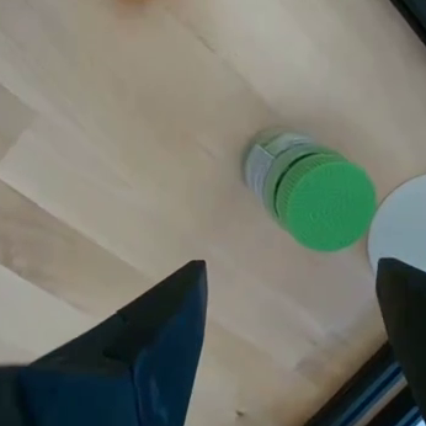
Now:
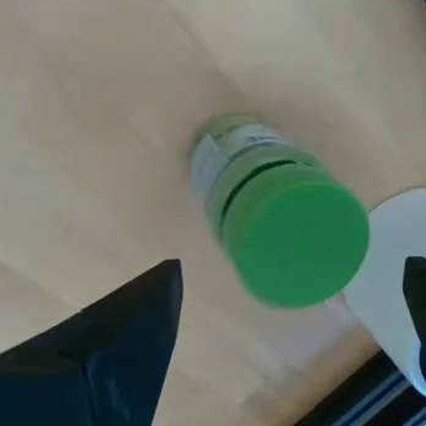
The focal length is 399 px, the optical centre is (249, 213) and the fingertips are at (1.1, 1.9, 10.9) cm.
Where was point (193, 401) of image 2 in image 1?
[254, 365]
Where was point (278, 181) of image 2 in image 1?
[310, 166]
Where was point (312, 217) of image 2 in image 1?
[334, 187]
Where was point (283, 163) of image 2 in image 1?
[313, 155]
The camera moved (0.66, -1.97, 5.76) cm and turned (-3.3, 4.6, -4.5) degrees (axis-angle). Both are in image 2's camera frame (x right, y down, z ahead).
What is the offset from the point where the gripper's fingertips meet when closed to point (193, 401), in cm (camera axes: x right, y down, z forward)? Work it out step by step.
Same point in image 1: (254, 365)
Lens distortion: small
With the camera's turn undone = (254, 365) rotated by (3.3, -4.6, 4.5) degrees = (211, 338)
Parallax in y = 338 - 401 = -63 px
Pixels from centre = 338 - 213 = 125 px
Depth = (focal length · move down - pixels from centre · move ahead) / parallax = (399 · (-1.97) - 125 · 5.76) / (-63) = (-786.03 - 720) / (-63) = -1506.03 / (-63) = 23.9 cm
Right of the camera = (x - centre x) · depth / focal length = (193 - 249) · 23.9 / 399 = -3.4 cm
Down from the camera = (y - centre y) · depth / focal length = (401 - 213) · 23.9 / 399 = 11.3 cm
Offset = (right, down, depth) - fingertips = (-3.4, 11.3, 23.9) - (1.1, 1.9, 10.9) = (-4.5, 9.4, 13.0) cm
Would closing now pinch that exact spot? no
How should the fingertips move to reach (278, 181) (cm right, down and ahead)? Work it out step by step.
Same point in image 1: (310, 166)
Lens distortion: small
With the camera's turn undone = (310, 166) rotated by (3.3, -4.6, 4.5) degrees = (282, 147)
Parallax in y = 147 - 181 = -34 px
Pixels from centre = 147 - 213 = -66 px
Depth = (focal length · move down - pixels from centre · move ahead) / parallax = (399 · (-1.97) - (-66) · 5.76) / (-34) = (-786.03 - (-380.16)) / (-34) = -405.87 / (-34) = 11.9 cm
Right of the camera = (x - centre x) · depth / focal length = (278 - 249) · 11.9 / 399 = 0.9 cm
Down from the camera = (y - centre y) · depth / focal length = (181 - 213) · 11.9 / 399 = -1.0 cm
Offset = (right, down, depth) - fingertips = (0.9, -1.0, 11.9) - (1.1, 1.9, 10.9) = (-0.2, -2.9, 1.0) cm
Would closing now pinch that exact spot? no
